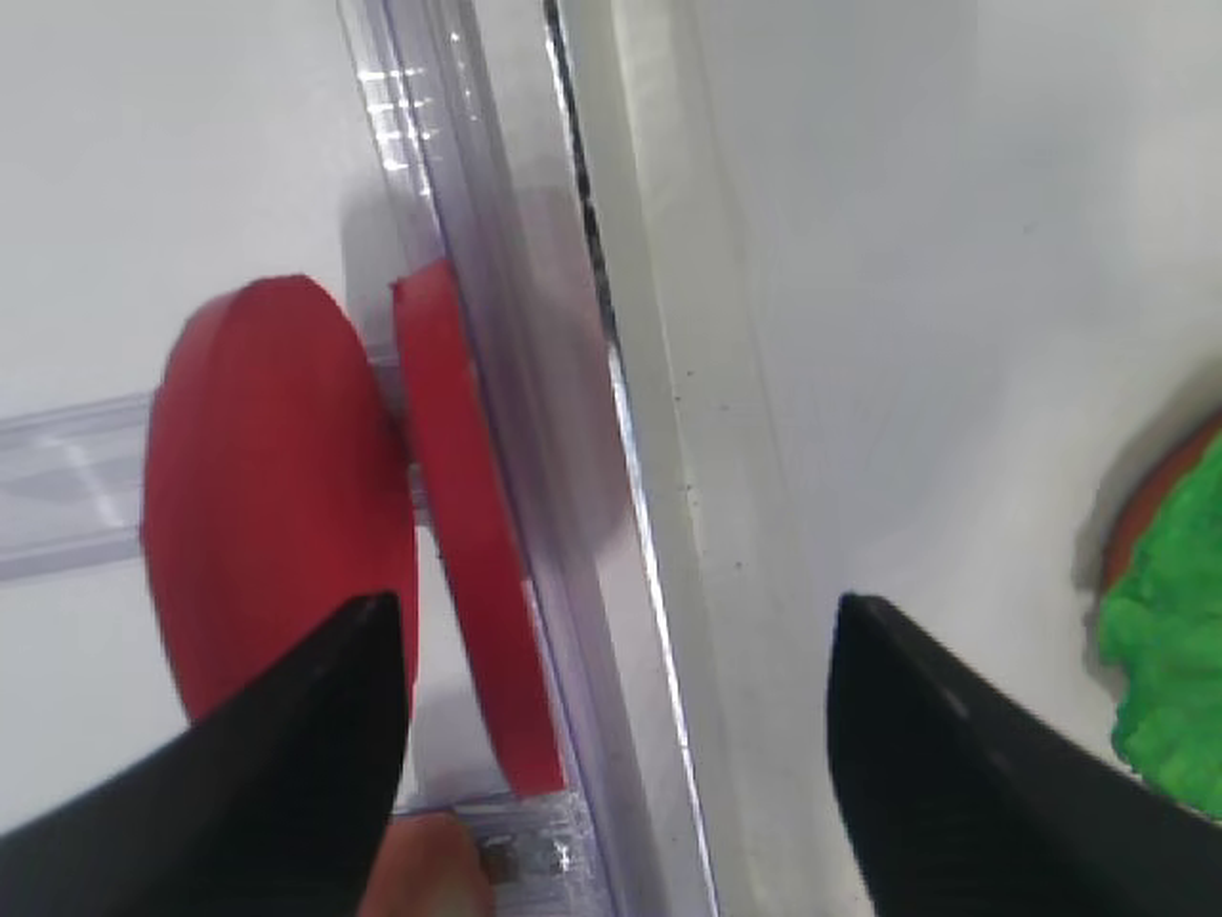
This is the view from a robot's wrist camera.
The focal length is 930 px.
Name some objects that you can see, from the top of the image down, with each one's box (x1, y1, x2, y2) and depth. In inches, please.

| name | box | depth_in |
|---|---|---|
| clear plastic container | [0, 0, 712, 917] | 9.1 |
| red plastic object | [395, 260, 563, 797] | 4.5 |
| red plastic object | [141, 277, 418, 718] | 4.9 |
| brown round object | [1104, 413, 1222, 592] | 7.4 |
| green lettuce | [1098, 439, 1222, 818] | 7.2 |
| brown round object | [357, 814, 495, 917] | 7.4 |

